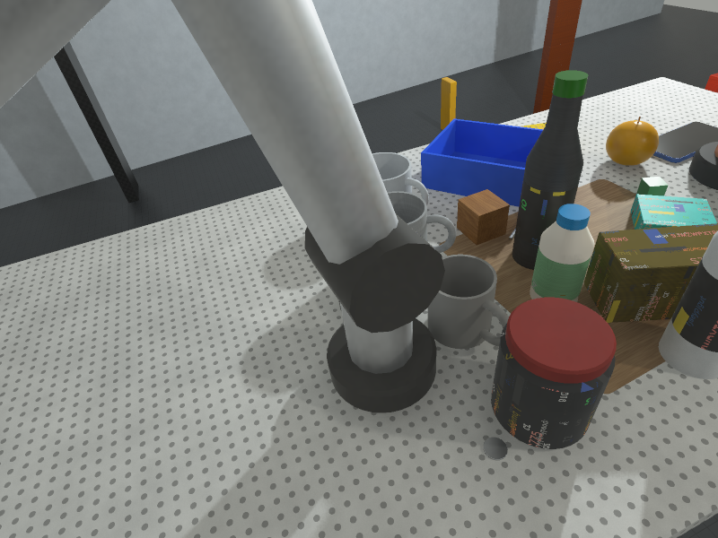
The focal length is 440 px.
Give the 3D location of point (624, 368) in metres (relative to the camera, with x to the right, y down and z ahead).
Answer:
(0.267, 0.101, 0.447)

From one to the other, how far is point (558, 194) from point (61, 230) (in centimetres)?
270.1

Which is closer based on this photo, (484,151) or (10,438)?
(10,438)

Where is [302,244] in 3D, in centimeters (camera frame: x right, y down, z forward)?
(-8.4, -3.7, 66.4)

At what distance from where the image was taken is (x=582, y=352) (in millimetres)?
335

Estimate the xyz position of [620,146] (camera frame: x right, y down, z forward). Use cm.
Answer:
(41.5, -19.4, 70.6)

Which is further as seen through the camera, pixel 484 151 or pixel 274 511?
pixel 484 151

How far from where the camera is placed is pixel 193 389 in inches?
19.00

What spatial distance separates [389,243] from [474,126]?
1.785ft

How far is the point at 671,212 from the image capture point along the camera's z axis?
1.915 ft

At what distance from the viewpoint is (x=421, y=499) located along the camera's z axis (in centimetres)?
37.2

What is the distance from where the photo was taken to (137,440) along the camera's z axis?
0.442 m

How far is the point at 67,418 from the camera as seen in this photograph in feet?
1.545

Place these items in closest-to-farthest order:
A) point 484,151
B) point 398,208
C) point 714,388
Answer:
point 714,388 < point 398,208 < point 484,151

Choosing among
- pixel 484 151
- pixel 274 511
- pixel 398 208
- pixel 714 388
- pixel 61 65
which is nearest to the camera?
pixel 274 511

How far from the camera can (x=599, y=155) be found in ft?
2.534

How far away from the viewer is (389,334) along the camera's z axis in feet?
1.303

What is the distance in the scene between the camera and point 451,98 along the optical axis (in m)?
2.720

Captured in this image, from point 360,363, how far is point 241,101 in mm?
269

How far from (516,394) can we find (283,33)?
312 mm

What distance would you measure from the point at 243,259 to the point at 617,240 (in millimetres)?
478

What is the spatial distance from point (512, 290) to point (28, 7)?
505 millimetres

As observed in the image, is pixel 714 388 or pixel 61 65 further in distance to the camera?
pixel 61 65
